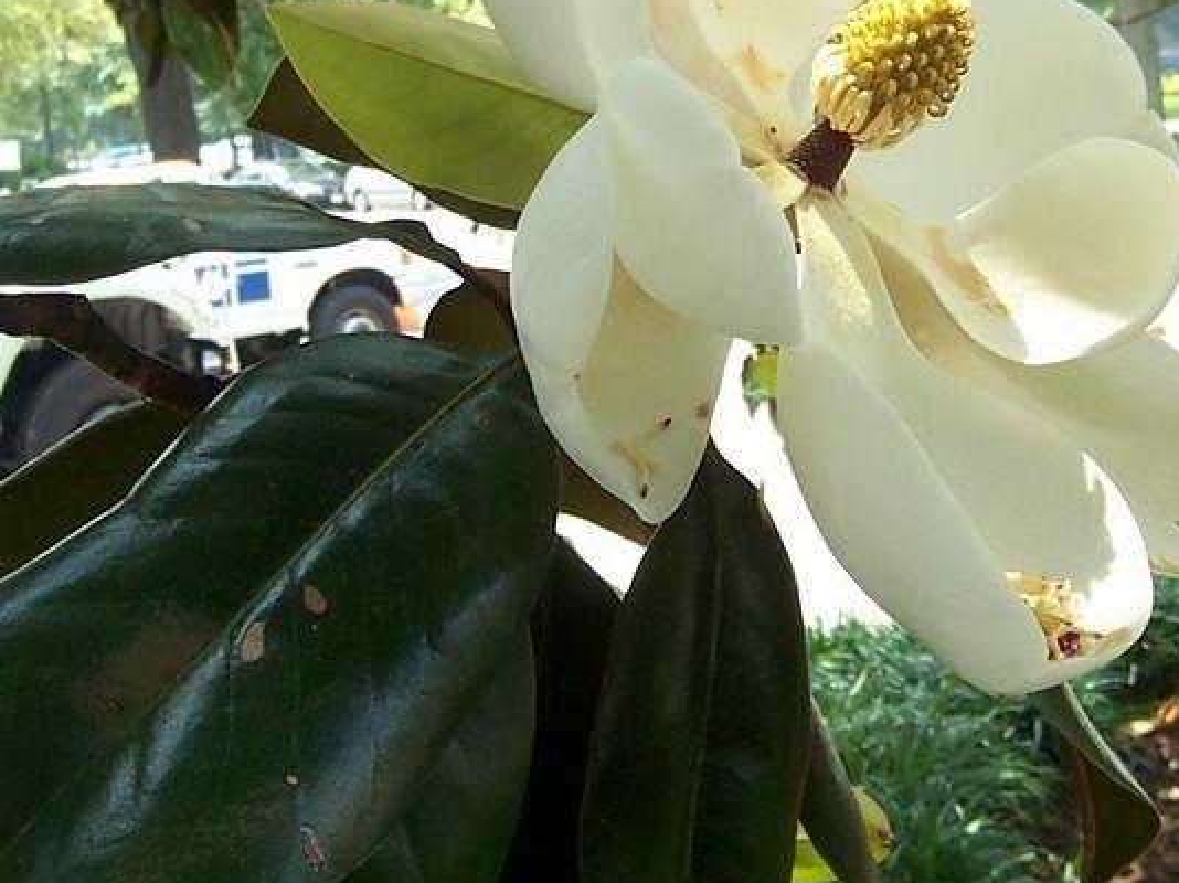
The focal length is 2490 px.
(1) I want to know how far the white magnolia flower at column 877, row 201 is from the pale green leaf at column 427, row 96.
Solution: 10.3 centimetres.
